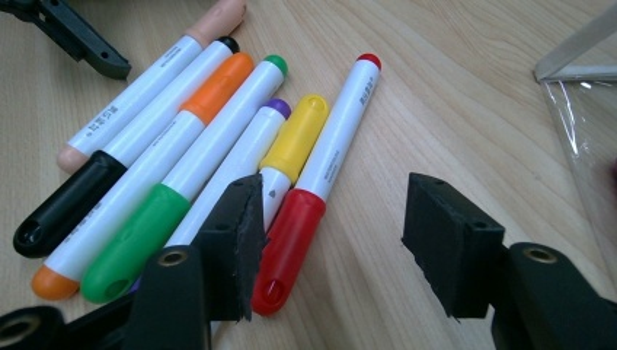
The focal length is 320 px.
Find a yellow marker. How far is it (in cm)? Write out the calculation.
Pixel: (294, 137)
Endpoints: (270, 150), (300, 167)
Apparent span = √((300 - 270)² + (167 - 150)²) = 34 px
Actual span ≈ 1.5 cm
Distance = focal length × actual span / apparent span = 320 × 1.5 / 34 = 14.1 cm
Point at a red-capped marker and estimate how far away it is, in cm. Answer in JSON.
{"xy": [291, 244], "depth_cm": 11.6}
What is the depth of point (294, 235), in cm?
11.7
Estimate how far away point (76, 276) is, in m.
0.11
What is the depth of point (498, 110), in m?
0.17
